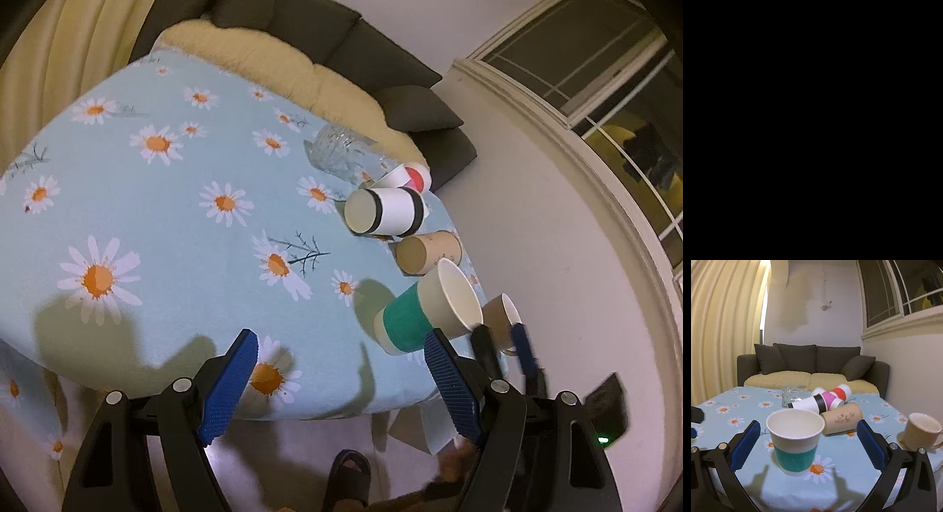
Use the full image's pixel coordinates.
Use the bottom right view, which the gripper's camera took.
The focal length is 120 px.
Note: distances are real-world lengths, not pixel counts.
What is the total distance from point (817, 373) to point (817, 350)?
0.293 metres

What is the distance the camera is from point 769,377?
97.1 cm

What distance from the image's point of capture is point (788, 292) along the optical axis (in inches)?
51.92

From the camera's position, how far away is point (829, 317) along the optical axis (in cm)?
142.9

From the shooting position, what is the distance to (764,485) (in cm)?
11.4

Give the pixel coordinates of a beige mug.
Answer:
(922, 433)

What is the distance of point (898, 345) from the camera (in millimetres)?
741

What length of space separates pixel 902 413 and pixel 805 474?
838 millimetres

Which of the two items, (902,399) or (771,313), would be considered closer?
(902,399)

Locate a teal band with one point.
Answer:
(796, 460)

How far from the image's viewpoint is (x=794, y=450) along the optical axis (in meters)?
0.121

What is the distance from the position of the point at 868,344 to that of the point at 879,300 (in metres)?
0.590

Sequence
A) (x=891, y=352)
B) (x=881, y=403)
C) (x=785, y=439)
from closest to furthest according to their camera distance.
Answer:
(x=785, y=439)
(x=881, y=403)
(x=891, y=352)

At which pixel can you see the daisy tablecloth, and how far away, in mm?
(735, 413), 301 mm

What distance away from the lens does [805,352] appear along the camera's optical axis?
1364mm

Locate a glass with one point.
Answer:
(792, 396)

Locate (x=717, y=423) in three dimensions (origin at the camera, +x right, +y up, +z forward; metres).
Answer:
(-0.273, -0.102, 0.230)

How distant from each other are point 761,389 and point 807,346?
98.5 cm

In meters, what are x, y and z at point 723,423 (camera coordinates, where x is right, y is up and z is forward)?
(-0.252, -0.102, 0.239)

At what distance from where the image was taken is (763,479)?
0.406ft

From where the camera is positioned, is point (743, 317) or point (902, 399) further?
point (743, 317)
